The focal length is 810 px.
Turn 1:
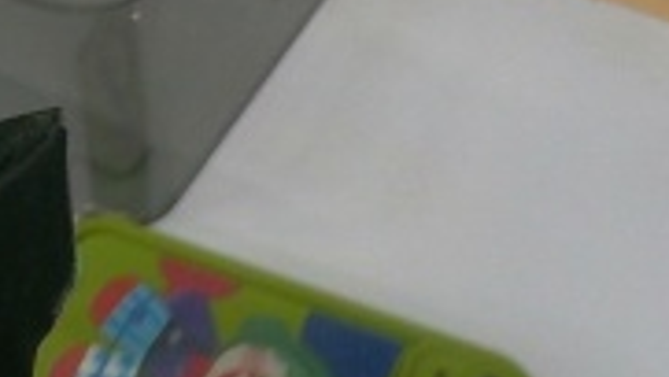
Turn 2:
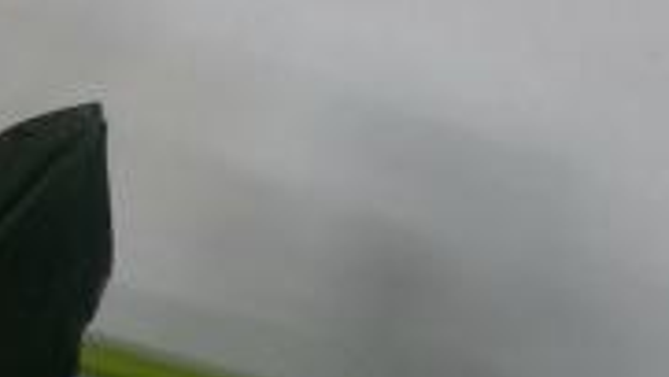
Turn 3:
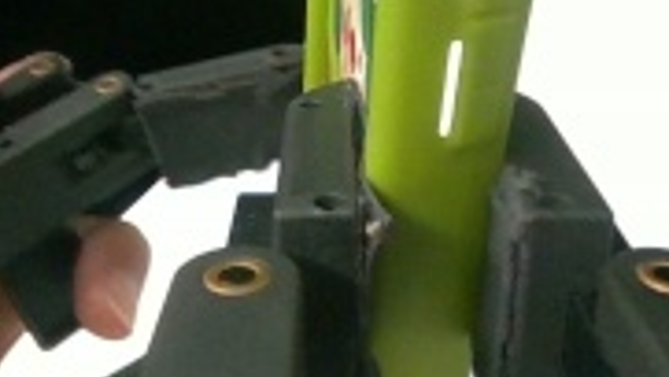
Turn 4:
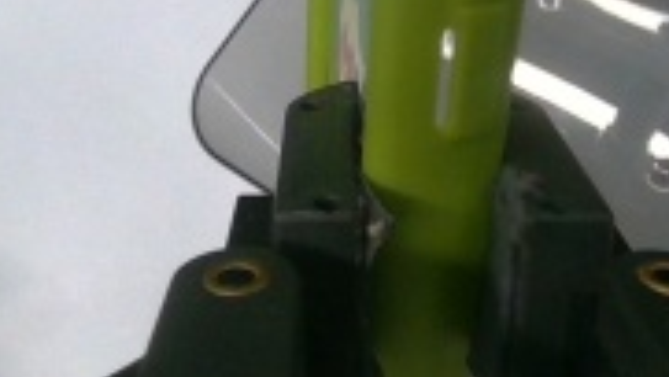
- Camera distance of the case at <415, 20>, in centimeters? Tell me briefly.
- 7.4cm.
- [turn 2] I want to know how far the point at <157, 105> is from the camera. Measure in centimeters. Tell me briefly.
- Looks like 19.4cm.
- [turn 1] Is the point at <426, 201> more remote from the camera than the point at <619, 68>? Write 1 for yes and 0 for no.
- 0
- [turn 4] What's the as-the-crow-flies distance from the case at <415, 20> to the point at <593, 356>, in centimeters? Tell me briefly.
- It comes to 3.7cm.
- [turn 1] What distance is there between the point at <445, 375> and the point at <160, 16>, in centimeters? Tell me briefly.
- About 12.7cm, straight-line.
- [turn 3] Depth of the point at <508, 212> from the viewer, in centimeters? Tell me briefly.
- About 7.8cm from the camera.
